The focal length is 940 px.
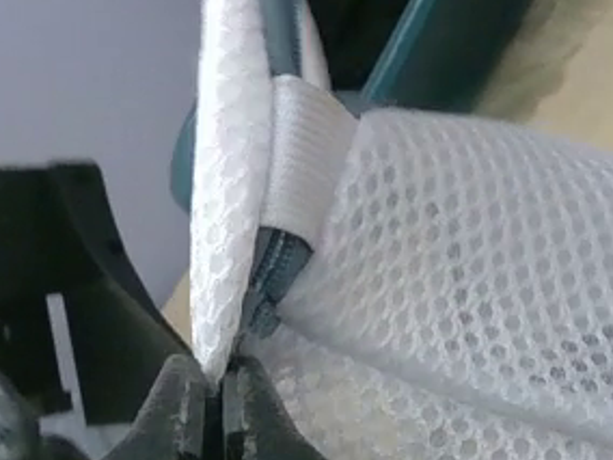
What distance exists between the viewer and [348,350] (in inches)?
6.01

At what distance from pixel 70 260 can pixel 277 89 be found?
0.199 m

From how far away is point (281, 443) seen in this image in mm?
103

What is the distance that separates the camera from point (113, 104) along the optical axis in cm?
79.1

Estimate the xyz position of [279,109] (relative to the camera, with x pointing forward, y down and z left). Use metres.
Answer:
(0.152, -0.019, 0.005)

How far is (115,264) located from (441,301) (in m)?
0.195

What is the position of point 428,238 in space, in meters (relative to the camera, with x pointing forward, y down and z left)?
(0.158, 0.002, -0.020)

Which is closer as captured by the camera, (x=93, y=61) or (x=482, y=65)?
(x=482, y=65)

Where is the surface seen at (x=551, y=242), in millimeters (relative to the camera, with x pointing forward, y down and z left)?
(158, 2, -40)

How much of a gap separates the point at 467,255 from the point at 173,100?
0.680 meters

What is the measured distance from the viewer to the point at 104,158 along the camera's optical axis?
80.0cm

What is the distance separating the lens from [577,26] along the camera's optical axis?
0.551 metres

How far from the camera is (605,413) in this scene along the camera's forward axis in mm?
145

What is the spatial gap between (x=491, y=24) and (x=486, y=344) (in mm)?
469

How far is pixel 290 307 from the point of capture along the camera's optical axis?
0.155 meters

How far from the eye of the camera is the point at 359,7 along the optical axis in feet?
2.201

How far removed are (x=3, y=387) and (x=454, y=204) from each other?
0.141 m

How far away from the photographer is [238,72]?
153 millimetres

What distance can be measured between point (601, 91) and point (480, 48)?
99 millimetres
